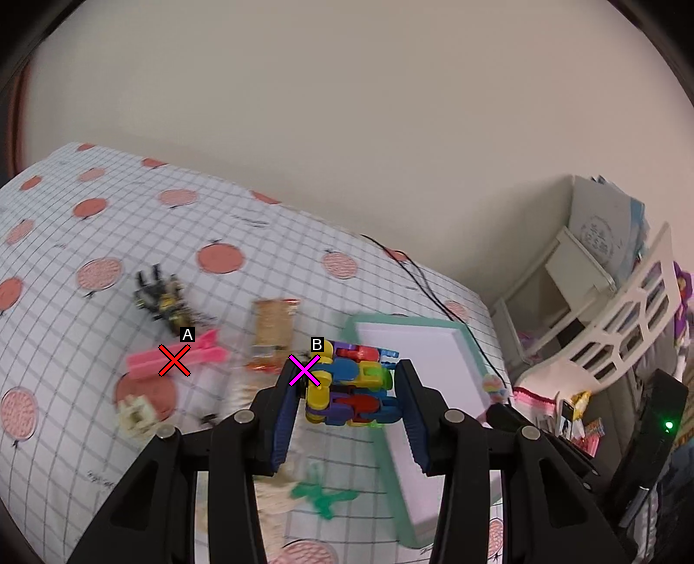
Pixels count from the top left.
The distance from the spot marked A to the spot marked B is 17.1 centimeters.
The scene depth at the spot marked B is 11.6 centimeters.
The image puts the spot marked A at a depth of 20.7 centimeters.
